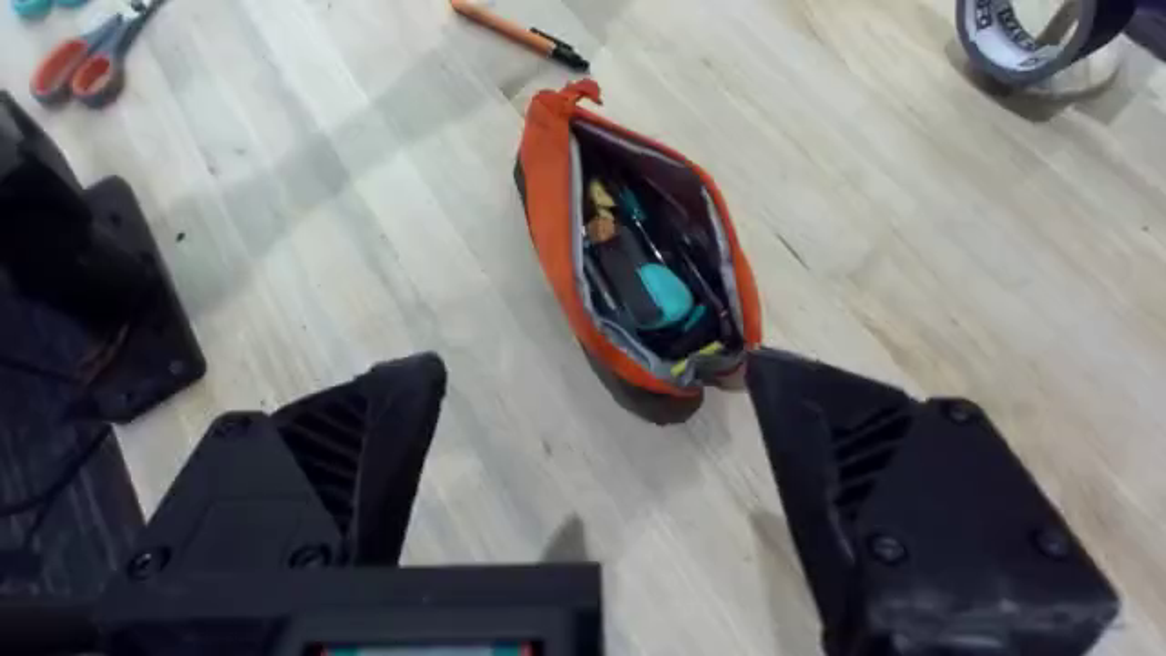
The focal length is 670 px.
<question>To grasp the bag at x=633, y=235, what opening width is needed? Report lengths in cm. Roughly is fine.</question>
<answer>It's about 11 cm across.</answer>
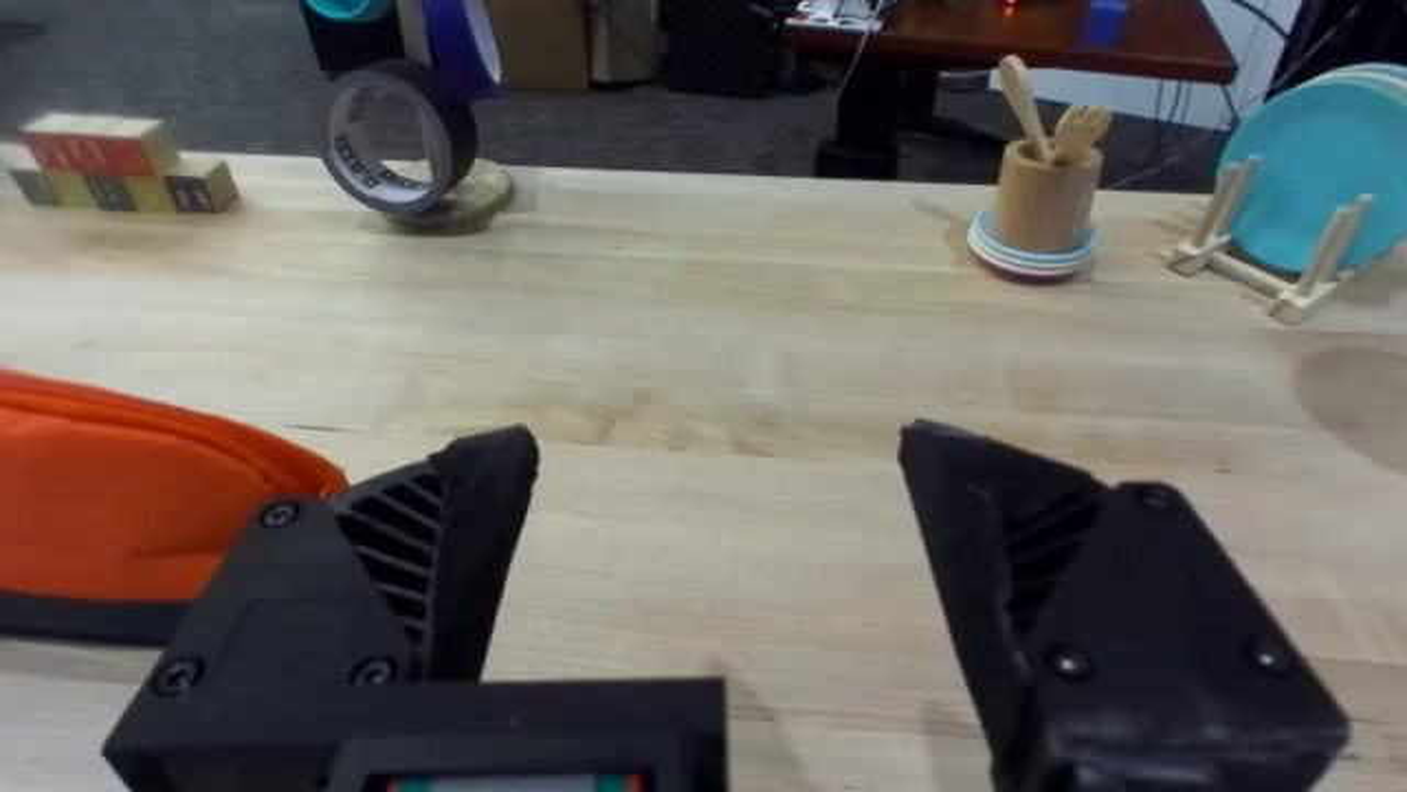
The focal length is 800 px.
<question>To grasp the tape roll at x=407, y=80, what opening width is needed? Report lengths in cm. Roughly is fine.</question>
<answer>It's about 10 cm across.</answer>
